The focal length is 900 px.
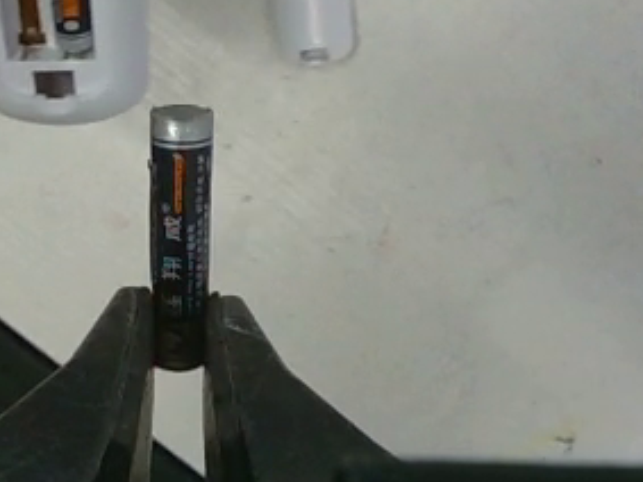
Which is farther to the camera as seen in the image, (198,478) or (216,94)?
(198,478)

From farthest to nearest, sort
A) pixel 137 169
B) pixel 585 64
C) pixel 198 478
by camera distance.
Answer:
pixel 198 478, pixel 137 169, pixel 585 64

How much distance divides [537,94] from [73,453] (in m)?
0.266

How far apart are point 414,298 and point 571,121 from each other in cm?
8.4

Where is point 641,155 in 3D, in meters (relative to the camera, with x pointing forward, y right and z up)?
(0.319, 0.107, 0.029)

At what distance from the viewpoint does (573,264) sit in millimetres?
332

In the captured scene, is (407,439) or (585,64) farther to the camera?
(407,439)

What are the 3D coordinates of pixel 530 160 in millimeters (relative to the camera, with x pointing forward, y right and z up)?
(323, 72, 28)

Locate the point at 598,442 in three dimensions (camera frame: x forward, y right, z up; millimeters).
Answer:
(350, 100, -73)

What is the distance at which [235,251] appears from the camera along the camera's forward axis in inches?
13.51

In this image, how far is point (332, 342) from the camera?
349 mm

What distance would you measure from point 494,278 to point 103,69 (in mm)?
181

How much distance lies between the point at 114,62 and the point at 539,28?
0.537 ft

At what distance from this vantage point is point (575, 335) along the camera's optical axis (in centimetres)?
33.9

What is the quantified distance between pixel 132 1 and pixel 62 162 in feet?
0.507

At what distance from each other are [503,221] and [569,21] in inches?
2.83

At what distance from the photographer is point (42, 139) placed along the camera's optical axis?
33.8 centimetres

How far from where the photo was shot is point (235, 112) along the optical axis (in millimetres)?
328

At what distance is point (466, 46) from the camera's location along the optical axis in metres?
0.313

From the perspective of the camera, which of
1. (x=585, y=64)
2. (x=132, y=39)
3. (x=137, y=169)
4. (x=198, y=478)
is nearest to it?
(x=132, y=39)

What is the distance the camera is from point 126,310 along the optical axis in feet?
0.411

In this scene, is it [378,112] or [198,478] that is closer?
[378,112]

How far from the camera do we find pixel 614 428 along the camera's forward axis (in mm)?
348
